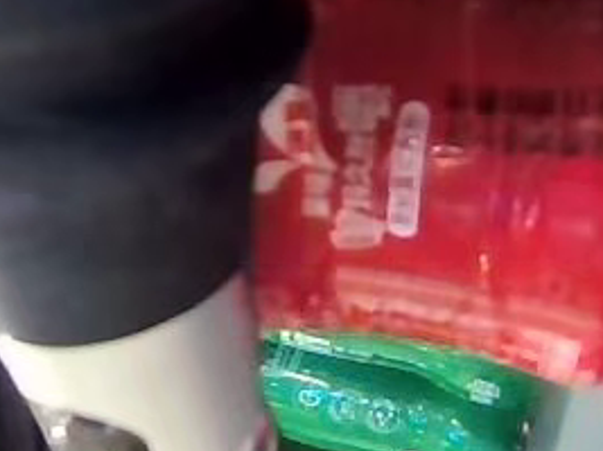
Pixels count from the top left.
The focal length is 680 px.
How far away does the red can at (484, 177) sit from the point where this was shot? Roughly is fine.
Answer:
I'd estimate 8 cm.
From the camera, how far is the point at (229, 233)? Roughly is fine.
Answer:
Close to 7 cm.
what depth is the point at (188, 195) at
Roughly is fine.
Answer:
It's roughly 6 cm from the lens.
I'd like the distance from the camera to the point at (430, 140). Roughly is fine.
Answer:
Looks like 8 cm.
